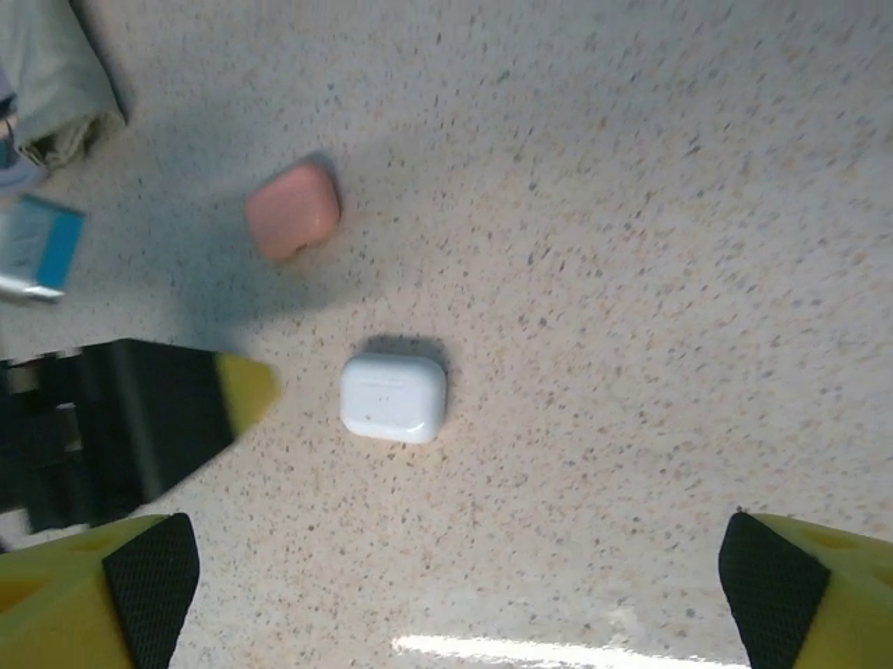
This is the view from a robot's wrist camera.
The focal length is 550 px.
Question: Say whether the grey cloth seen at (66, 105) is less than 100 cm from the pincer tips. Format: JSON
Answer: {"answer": true}

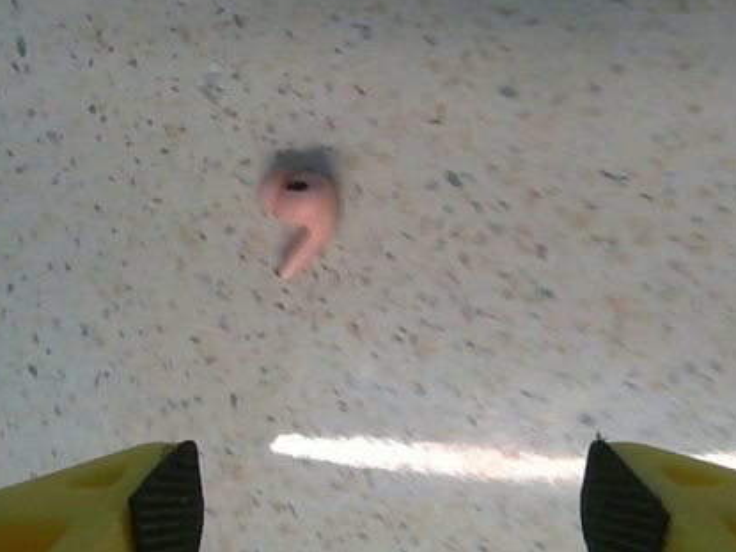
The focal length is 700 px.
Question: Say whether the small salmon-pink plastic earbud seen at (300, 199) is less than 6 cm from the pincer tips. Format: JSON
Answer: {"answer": false}

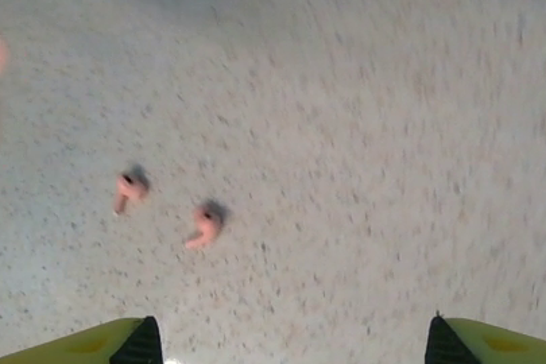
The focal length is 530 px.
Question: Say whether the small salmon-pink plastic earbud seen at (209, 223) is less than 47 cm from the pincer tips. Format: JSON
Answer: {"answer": true}

